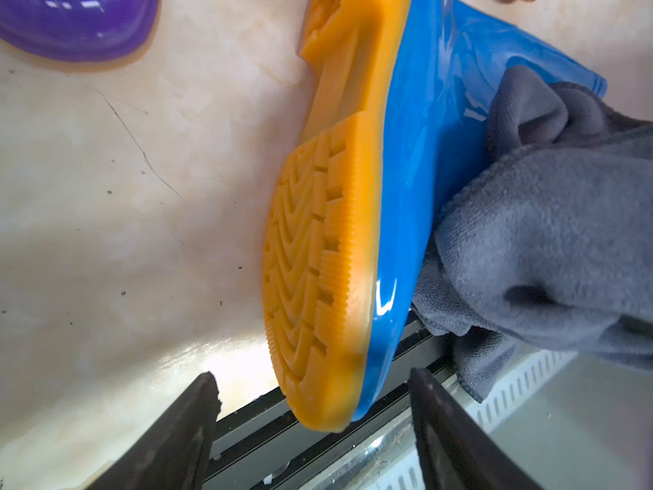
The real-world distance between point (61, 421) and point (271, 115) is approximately 18.3 centimeters.
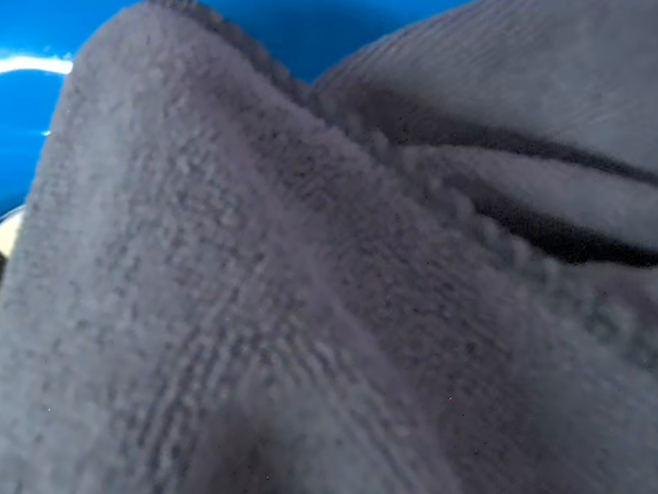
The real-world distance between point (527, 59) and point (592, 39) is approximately 0.8 centimeters.
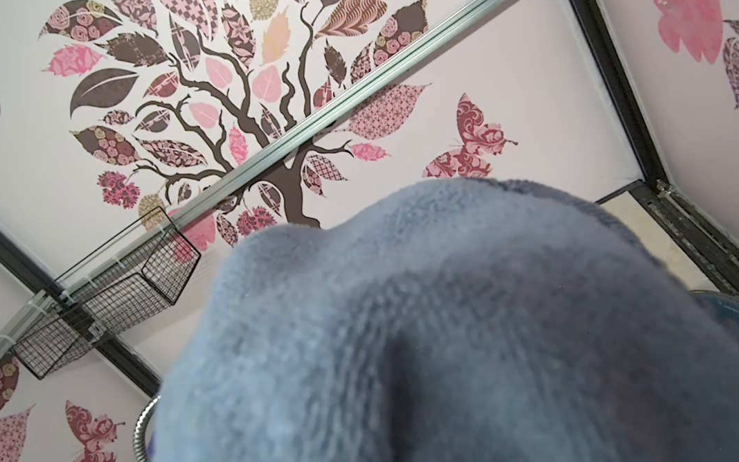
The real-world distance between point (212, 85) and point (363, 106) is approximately 28.9 centimeters.
